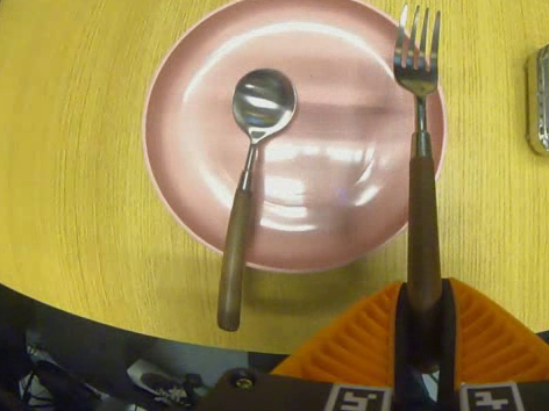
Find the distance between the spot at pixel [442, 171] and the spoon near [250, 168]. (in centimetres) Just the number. 13.4
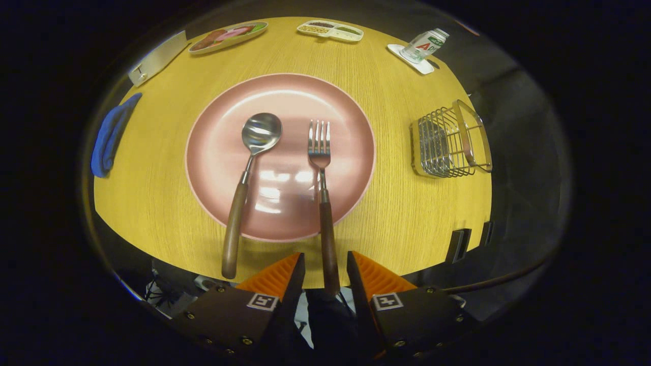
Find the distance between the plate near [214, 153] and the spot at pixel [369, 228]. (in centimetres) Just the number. 20.8
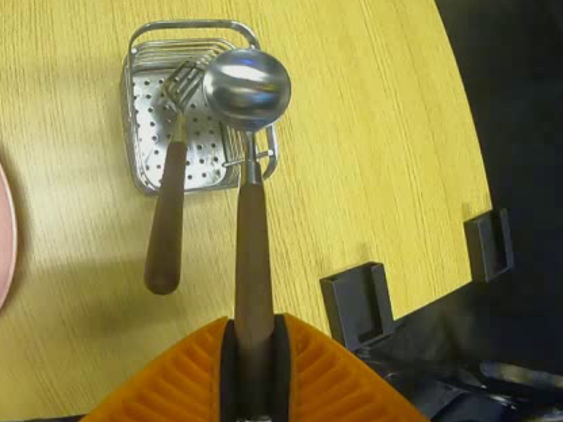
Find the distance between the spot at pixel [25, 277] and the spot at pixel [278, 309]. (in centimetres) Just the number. 18.7
